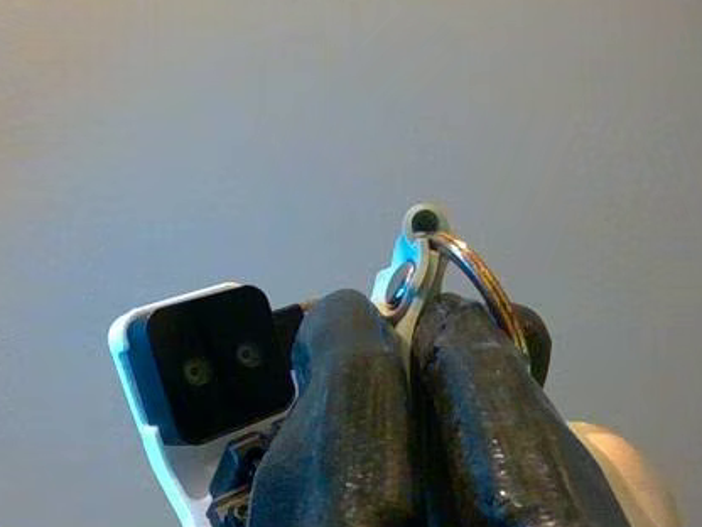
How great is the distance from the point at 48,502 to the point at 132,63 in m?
0.33

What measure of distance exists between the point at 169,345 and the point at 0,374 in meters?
0.34

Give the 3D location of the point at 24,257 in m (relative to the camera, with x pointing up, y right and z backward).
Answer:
(0.004, -0.234, -0.489)

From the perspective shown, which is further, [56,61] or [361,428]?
[56,61]

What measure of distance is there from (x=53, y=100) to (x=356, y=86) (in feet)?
0.78

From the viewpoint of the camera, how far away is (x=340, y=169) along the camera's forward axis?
0.57 meters

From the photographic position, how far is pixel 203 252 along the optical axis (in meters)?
0.52

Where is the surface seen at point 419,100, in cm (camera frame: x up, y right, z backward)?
(14.0, 5.9, -59.4)

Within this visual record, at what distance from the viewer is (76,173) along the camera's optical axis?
1.676 feet

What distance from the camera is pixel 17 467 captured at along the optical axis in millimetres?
460

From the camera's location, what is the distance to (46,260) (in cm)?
49.2

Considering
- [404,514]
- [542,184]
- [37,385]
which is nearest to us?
[404,514]

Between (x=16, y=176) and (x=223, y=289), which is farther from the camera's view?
(x=16, y=176)

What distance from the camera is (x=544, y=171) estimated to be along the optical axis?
23.98 inches

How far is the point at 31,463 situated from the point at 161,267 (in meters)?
0.16

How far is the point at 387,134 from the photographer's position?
1.908 feet

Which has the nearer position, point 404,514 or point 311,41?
point 404,514

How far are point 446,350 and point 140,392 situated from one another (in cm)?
14.1

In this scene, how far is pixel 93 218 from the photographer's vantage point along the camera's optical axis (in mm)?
507

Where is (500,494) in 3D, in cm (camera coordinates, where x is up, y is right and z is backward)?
(-2.0, 1.3, -5.9)

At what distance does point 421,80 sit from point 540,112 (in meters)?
0.12

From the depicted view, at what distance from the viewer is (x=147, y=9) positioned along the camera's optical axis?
1.799 ft

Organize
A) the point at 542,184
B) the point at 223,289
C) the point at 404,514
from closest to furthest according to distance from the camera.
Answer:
the point at 404,514, the point at 223,289, the point at 542,184
